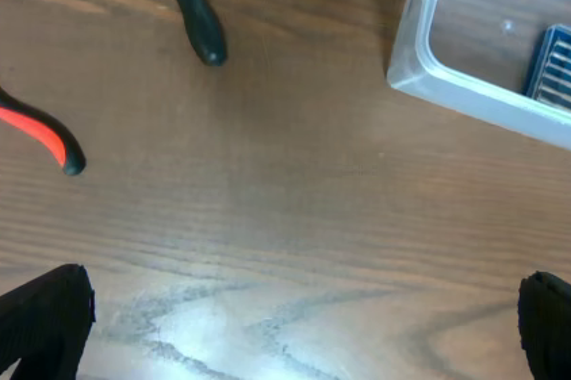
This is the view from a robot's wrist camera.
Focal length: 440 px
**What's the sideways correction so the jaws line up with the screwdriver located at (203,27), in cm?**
7.3 centimetres left

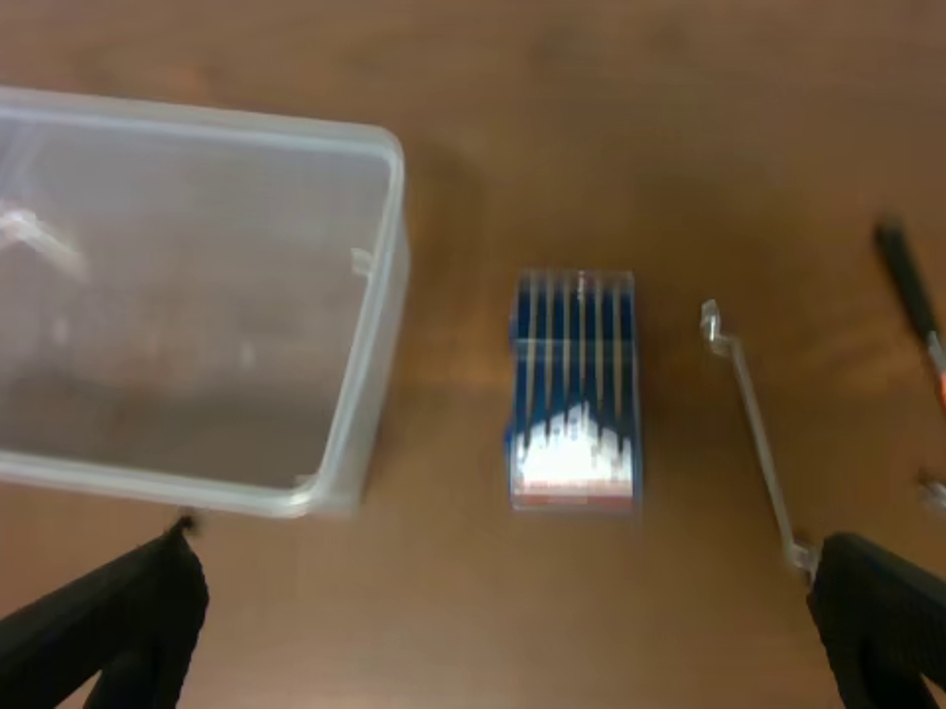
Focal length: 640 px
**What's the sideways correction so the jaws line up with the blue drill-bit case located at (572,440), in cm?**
3.7 centimetres right

